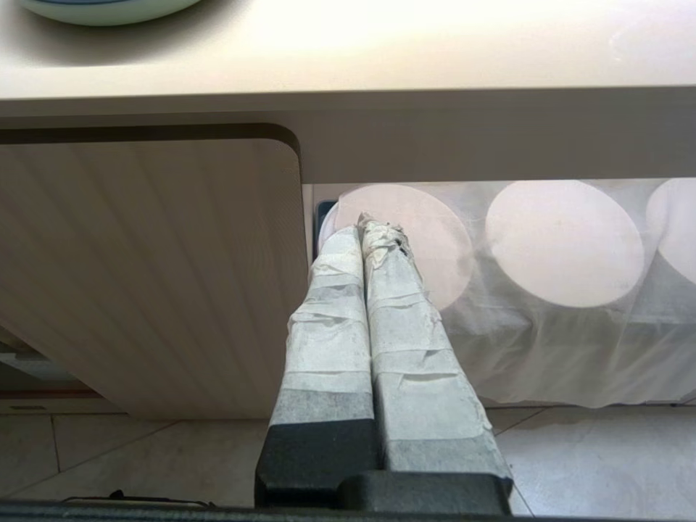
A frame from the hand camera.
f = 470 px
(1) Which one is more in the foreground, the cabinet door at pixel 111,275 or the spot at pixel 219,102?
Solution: spot at pixel 219,102
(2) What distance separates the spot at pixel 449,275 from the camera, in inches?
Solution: 28.0
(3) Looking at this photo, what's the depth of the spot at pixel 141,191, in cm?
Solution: 35.2
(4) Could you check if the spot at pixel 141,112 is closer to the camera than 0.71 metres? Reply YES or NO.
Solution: YES
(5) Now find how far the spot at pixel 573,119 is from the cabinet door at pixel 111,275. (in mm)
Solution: 433
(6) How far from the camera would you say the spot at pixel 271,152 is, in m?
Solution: 0.323
